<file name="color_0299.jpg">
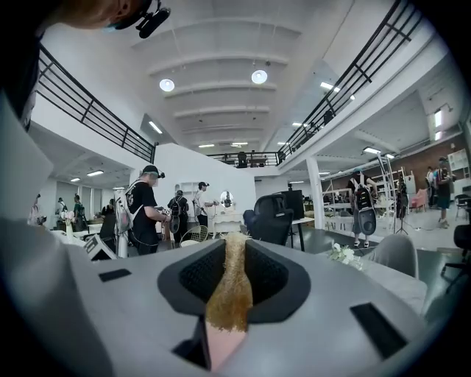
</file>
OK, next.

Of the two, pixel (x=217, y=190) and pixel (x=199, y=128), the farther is pixel (x=199, y=128).
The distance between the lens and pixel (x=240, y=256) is 0.10 metres.
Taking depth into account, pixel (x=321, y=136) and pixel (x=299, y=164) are 1.58 metres apart.
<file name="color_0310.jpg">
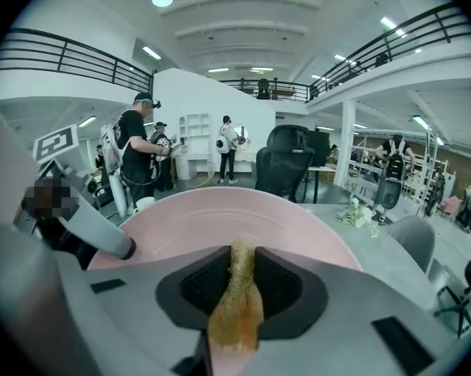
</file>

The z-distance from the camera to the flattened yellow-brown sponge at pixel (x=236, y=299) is 0.09 metres.
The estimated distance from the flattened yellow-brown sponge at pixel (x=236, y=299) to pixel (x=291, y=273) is 0.07 metres.
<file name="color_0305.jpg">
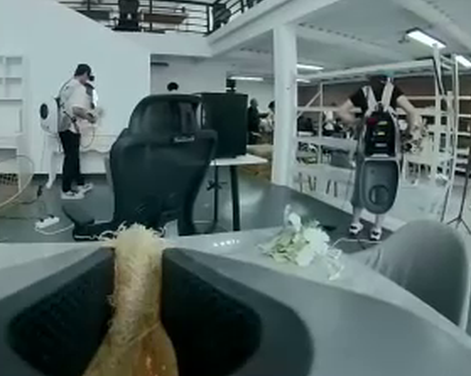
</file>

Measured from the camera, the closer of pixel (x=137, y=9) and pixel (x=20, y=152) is pixel (x=20, y=152).
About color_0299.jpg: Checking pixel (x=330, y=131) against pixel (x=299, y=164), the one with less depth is pixel (x=330, y=131).
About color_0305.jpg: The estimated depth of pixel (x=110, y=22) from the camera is 3.76 metres.
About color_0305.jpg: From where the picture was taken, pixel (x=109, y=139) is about 2.98 metres away.
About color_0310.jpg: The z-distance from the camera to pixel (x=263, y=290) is 0.09 metres.
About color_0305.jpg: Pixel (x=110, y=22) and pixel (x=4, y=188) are 3.69 metres apart.
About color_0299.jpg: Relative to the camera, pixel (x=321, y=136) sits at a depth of 2.35 metres.
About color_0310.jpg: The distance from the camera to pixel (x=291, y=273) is 0.06 metres.
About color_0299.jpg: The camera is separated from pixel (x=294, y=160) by 3.91 metres.
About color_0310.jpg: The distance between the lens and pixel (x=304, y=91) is 3.65 metres.
